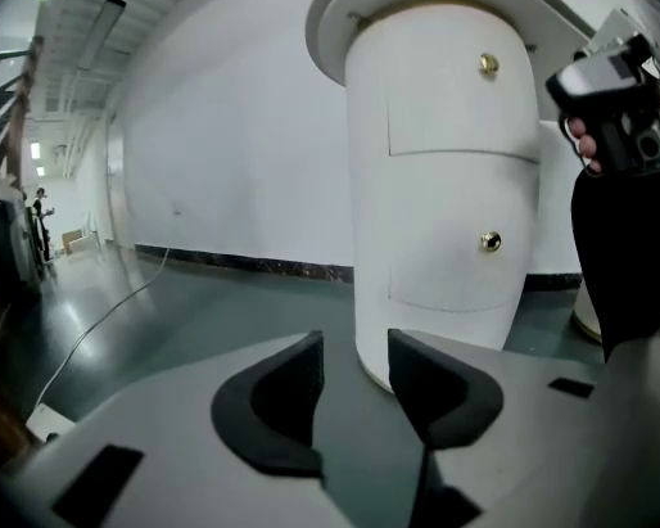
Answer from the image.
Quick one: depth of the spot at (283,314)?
73.8 centimetres
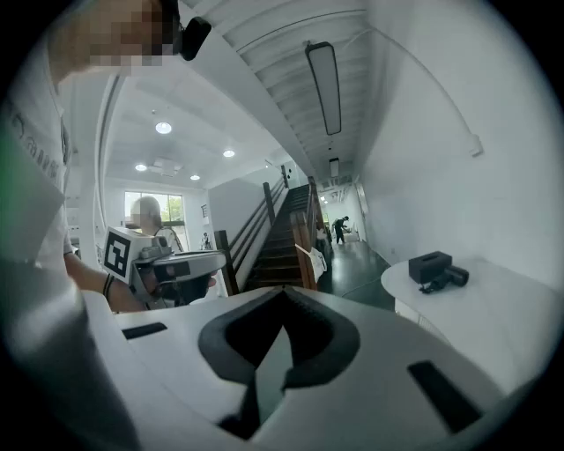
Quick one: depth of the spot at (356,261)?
295.2 centimetres
